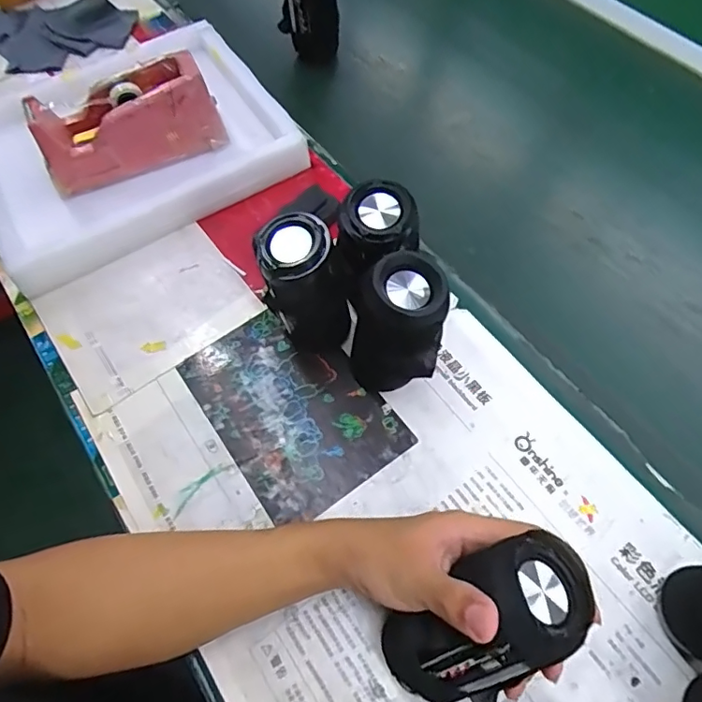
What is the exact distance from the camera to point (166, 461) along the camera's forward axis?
479 mm

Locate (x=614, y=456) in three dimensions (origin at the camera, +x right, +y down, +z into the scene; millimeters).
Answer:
(234, 93, 480)

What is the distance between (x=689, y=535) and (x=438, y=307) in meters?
0.288

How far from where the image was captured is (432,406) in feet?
1.625

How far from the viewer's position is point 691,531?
445 mm

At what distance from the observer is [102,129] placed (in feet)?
1.834

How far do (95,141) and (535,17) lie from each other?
1007mm

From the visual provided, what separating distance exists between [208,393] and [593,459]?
359 mm

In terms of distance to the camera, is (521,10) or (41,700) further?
(521,10)

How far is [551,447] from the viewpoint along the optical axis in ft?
1.584

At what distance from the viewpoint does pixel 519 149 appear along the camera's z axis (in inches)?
54.28

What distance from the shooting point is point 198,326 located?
1.776 feet

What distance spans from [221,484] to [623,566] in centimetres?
33.9

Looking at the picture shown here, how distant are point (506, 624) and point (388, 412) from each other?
0.727ft

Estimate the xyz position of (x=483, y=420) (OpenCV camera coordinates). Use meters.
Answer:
(0.122, 0.064, 0.493)

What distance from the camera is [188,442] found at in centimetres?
48.6

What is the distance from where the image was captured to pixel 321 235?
40.3 centimetres

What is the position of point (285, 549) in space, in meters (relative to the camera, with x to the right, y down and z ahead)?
(-0.047, 0.141, 0.381)

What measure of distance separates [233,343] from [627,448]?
14.87 inches

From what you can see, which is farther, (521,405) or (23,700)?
(521,405)

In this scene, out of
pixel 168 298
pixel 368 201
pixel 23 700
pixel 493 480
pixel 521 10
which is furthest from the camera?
pixel 521 10

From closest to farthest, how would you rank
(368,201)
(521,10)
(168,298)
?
(368,201) → (168,298) → (521,10)

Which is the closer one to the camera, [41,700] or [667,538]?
[41,700]
